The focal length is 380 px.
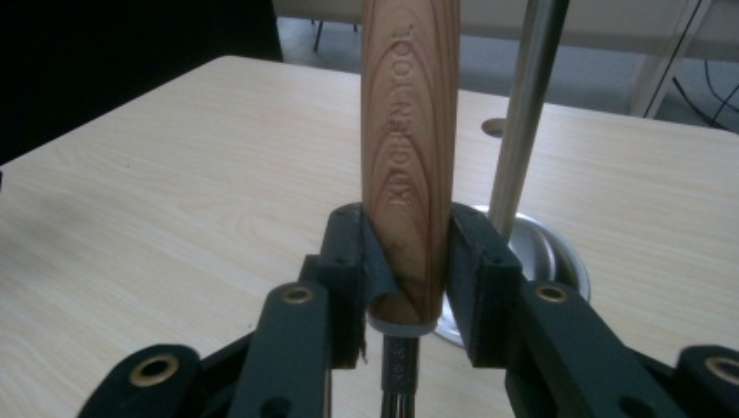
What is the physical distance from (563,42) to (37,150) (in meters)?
1.635

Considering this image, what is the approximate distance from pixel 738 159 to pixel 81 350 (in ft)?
2.018

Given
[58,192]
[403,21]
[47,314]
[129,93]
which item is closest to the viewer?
[403,21]

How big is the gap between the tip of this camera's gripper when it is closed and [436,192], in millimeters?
26

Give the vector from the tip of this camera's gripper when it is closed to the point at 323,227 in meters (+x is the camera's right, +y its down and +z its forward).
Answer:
(-0.051, 0.011, 0.237)

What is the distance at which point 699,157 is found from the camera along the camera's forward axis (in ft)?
1.259

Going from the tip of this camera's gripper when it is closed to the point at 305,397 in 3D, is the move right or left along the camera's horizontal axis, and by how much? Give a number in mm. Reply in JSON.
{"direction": "left", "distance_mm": 17}

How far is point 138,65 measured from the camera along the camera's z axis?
1.201m

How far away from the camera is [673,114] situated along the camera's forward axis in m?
1.655

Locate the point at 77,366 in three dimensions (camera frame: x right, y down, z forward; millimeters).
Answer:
(-210, 114, 272)

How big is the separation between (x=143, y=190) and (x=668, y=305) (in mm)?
493

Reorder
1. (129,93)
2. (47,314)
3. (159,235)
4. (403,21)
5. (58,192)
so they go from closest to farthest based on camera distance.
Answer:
1. (403,21)
2. (47,314)
3. (159,235)
4. (58,192)
5. (129,93)

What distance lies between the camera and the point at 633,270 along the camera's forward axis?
28.9 centimetres

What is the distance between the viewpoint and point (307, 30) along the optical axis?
2.740 metres

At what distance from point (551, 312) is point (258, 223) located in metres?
0.326

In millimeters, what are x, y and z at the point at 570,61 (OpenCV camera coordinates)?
(1157, -842, 2157)

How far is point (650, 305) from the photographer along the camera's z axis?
10.43 inches

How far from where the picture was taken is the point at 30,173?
1.517 feet

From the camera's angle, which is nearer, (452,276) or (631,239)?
(452,276)

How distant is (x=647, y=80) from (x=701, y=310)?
1610 millimetres

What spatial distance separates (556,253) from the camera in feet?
0.963

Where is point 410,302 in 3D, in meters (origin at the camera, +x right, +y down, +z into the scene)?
(0.010, 0.023, 0.094)

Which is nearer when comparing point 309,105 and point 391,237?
point 391,237

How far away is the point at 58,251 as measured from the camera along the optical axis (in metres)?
0.361

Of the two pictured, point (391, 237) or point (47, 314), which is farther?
point (47, 314)

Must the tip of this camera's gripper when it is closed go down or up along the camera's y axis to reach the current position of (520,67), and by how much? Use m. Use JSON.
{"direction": "up", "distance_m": 0.076}

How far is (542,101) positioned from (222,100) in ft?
1.626
